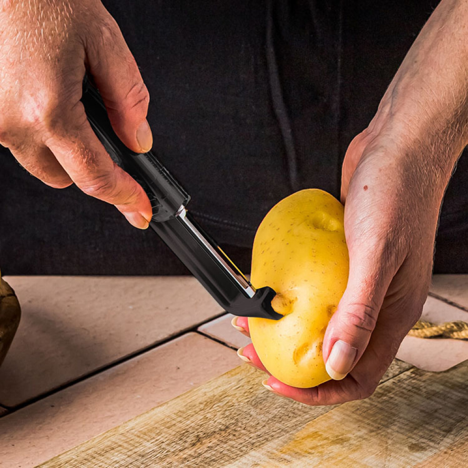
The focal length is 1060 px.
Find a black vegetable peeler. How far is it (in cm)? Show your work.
Pixel: (180, 222)
Edges: (83, 84), (265, 318)
Size in the image = sqrt((265 - 83)^2 + (318 - 84)^2) = 296 px
Real size ≈ 14.1 cm
Depth = focal length * real size / size in the image = 1060 * 14.1 / 296 = 50.5 cm
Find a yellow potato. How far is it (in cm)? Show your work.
Pixel: (299, 284)
Edges: (289, 383), (310, 188)
Size in the image = sqrt((310 - 289)^2 + (383 - 188)^2) = 196 px
Real size ≈ 9.7 cm
Depth = focal length * real size / size in the image = 1060 * 9.7 / 196 = 52.5 cm
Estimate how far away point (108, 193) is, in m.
0.480
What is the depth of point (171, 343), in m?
0.669
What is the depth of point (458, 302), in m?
0.713
